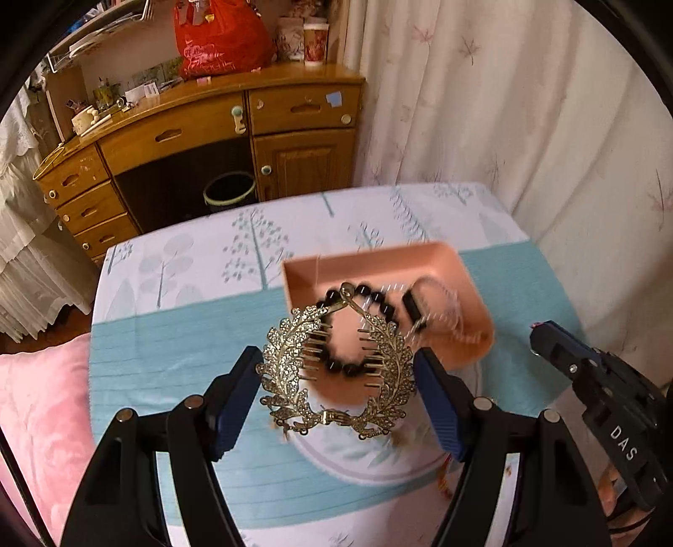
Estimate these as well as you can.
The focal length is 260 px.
Q: Which of these is closer to the viewer: the spot at 188,97 or the spot at 413,340?
A: spot at 413,340
Q: Please determine how far apart the spot at 357,142 and the spot at 188,97 are. Answer in metres. Digits only.
A: 0.567
Q: Depth estimate for the spot at 224,134, please. Answer in metres. Digits only.
A: 0.618
Q: does the spot at 223,229 sit further than 0.63m away from the lens
Answer yes or no.
A: No
Q: In this picture, how far from the camera is the spot at 295,383 in metres? Digits only.
A: 0.105
Q: Now find how far the spot at 295,383 is from the spot at 343,110. Answer in metres. Digits only.
A: 0.805
Q: Please determine how far apart the spot at 224,134 and the spot at 223,229 are. Answer in metres. Digits only.
A: 0.520
